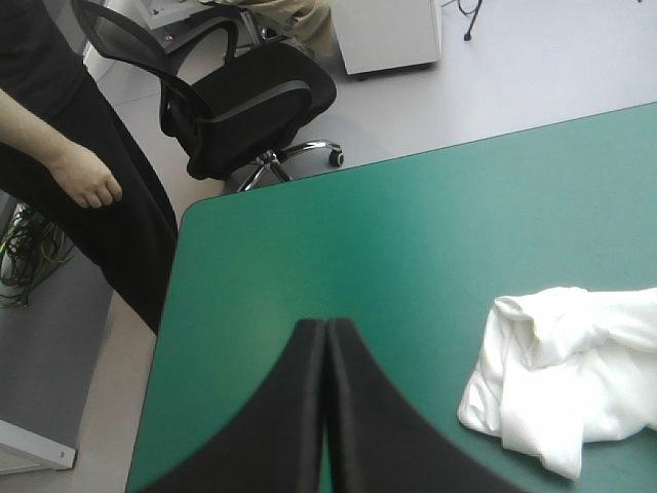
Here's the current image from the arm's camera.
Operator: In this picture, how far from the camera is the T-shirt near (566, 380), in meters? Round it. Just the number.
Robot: 0.46
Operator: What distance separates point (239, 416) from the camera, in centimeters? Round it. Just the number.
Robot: 8
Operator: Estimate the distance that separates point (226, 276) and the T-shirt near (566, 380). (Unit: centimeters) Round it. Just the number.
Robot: 41
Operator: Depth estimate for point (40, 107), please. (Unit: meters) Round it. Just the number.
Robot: 0.93
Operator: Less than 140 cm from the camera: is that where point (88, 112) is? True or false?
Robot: True
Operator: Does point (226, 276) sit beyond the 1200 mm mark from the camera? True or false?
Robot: False
